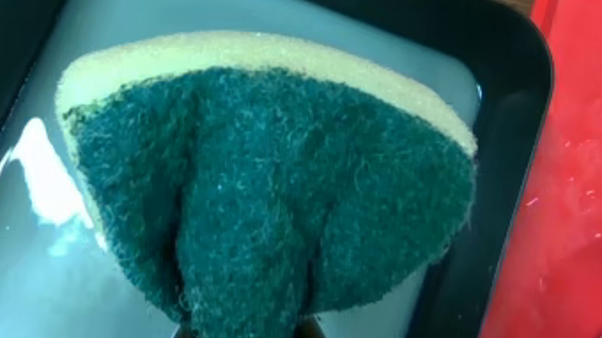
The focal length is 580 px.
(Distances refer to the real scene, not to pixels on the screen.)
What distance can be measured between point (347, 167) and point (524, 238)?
185mm

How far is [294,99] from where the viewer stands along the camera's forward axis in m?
0.062

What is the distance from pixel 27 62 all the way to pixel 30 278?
0.082m

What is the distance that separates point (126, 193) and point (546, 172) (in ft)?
0.685

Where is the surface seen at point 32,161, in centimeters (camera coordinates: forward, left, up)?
(21.3, 10.3, 0.3)

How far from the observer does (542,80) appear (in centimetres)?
20.2

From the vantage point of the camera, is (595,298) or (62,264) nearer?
(62,264)

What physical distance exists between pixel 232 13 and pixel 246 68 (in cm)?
17.7

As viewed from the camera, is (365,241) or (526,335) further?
(526,335)

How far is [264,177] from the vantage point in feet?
0.215

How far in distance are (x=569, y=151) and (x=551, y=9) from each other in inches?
2.30

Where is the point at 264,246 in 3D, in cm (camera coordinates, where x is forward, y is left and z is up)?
(6.8, 0.4, -0.9)

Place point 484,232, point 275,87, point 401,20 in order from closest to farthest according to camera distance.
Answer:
point 275,87
point 484,232
point 401,20

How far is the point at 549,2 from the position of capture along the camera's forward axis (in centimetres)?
23.5

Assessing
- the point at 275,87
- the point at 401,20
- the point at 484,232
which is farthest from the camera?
the point at 401,20

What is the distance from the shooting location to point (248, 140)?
0.064 meters

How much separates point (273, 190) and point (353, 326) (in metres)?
0.165

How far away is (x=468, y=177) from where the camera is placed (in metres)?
0.071

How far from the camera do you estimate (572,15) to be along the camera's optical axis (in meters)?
0.245

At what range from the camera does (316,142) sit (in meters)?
0.066

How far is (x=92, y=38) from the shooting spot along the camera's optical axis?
0.723ft

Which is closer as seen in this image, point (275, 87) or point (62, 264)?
point (275, 87)

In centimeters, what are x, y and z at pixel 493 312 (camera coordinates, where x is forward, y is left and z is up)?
(22.8, -7.2, -5.4)
